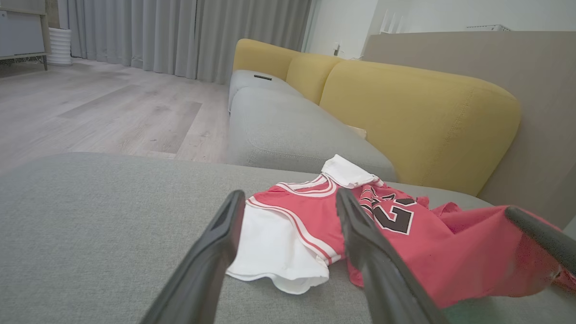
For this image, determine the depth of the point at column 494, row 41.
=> about 91.0 centimeters
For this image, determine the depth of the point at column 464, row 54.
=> about 103.2 centimeters
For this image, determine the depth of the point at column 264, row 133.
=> about 76.6 centimeters
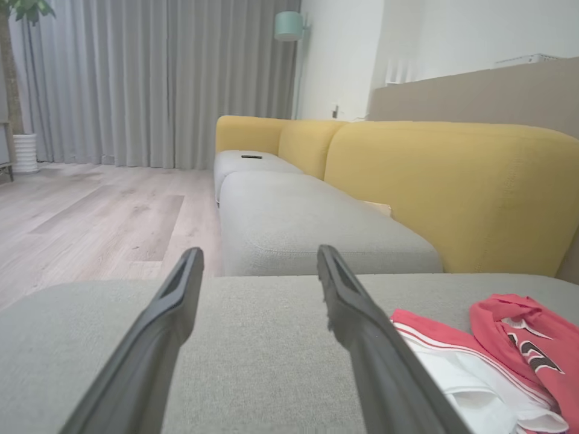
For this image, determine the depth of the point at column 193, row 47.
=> about 330.3 centimeters
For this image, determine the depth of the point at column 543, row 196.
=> about 75.5 centimeters
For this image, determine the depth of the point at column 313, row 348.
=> about 33.0 centimeters
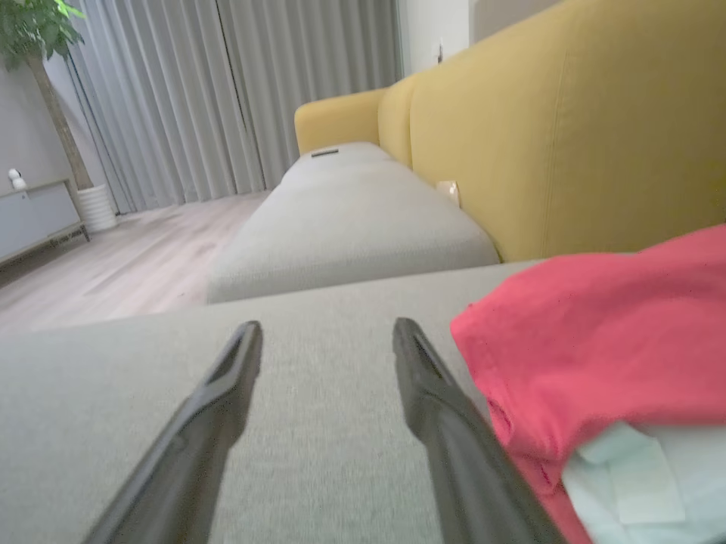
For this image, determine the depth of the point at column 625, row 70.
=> about 51.6 centimeters
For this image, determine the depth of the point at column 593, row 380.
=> about 19.7 centimeters
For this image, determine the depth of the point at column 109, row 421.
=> about 25.7 centimeters
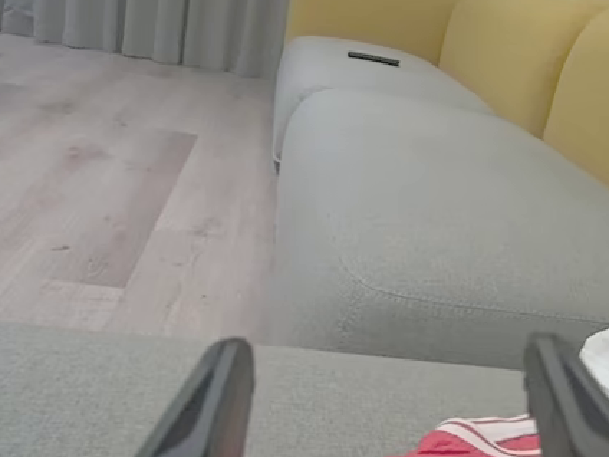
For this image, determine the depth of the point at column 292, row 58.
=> about 233.6 centimeters
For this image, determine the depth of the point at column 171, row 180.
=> about 194.3 centimeters
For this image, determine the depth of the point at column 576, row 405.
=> about 8.2 centimeters
